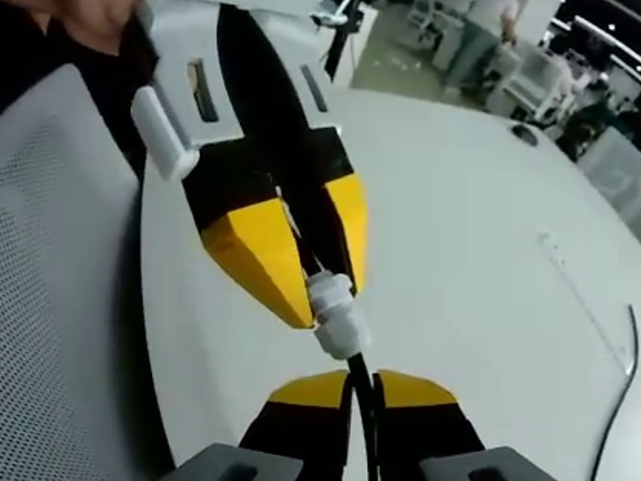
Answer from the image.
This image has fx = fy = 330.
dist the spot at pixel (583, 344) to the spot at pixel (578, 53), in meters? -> 3.56 m
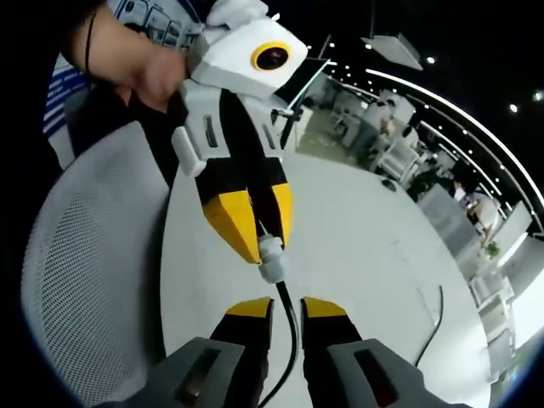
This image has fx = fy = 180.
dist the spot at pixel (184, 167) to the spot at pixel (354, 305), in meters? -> 0.33 m
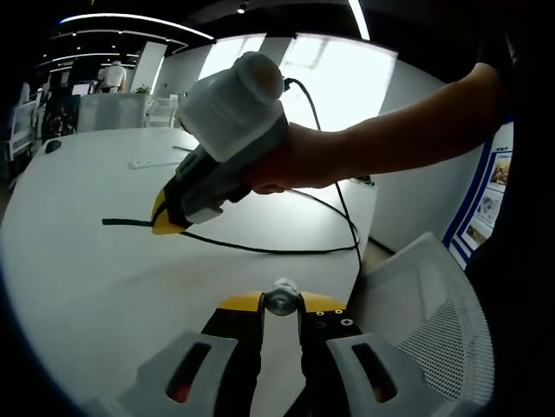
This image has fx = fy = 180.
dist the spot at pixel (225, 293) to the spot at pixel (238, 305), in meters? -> 0.14 m
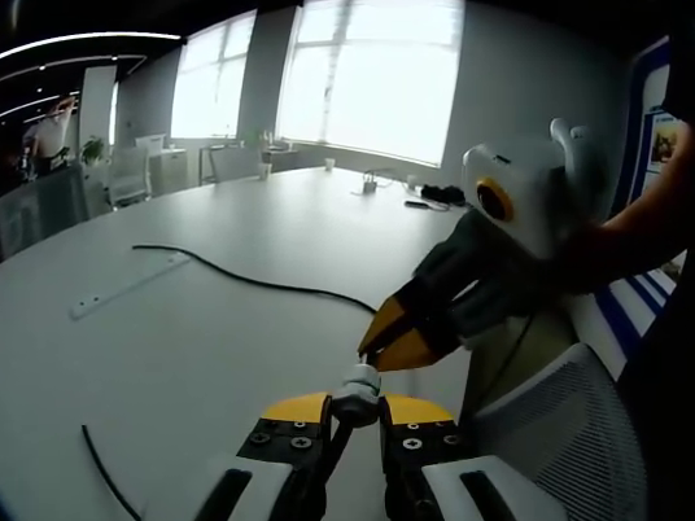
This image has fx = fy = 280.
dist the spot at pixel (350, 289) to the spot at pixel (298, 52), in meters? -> 3.28 m
